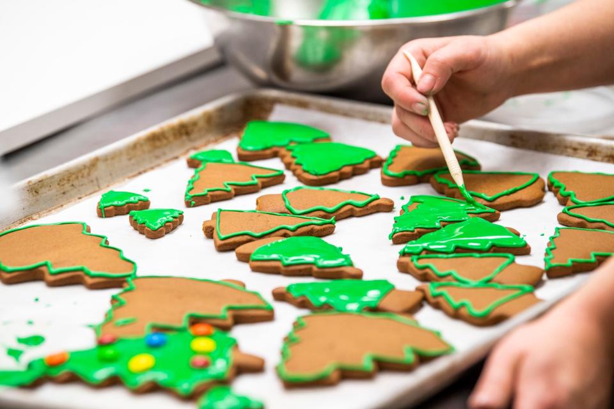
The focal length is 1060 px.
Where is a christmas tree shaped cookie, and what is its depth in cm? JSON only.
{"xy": [181, 306], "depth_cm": 63.2}
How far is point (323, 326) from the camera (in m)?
0.606
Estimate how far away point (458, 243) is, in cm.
69.2
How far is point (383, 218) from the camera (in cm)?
75.3
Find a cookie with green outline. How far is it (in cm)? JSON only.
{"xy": [354, 347], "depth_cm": 58.5}
